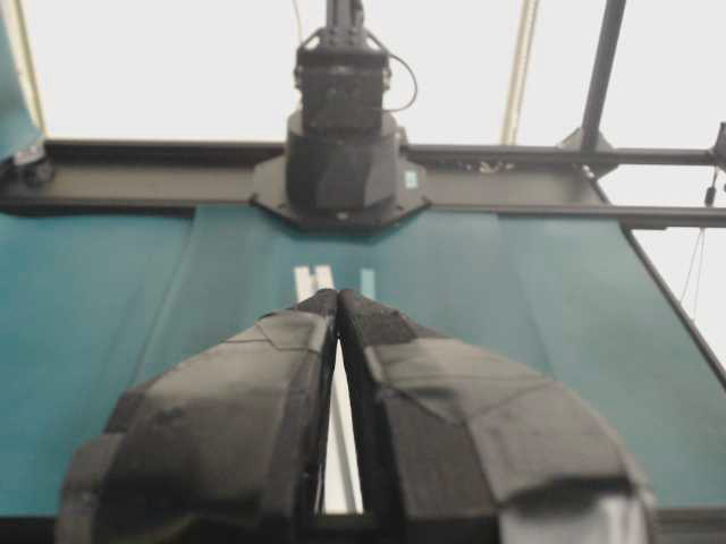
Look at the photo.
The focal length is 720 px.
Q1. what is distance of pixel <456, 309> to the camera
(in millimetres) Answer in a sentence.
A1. From where the picture was taken, pixel <456, 309> is about 641 mm away.

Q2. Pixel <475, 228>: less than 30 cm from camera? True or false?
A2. False

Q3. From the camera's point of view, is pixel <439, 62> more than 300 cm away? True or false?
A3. False

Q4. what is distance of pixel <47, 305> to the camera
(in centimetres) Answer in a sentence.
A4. Pixel <47, 305> has a depth from the camera of 65.7 cm.

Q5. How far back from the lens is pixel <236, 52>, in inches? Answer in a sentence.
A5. Seen from the camera, pixel <236, 52> lies at a depth of 41.0 in.

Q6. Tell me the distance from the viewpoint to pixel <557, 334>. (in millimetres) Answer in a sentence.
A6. The camera is separated from pixel <557, 334> by 633 mm.

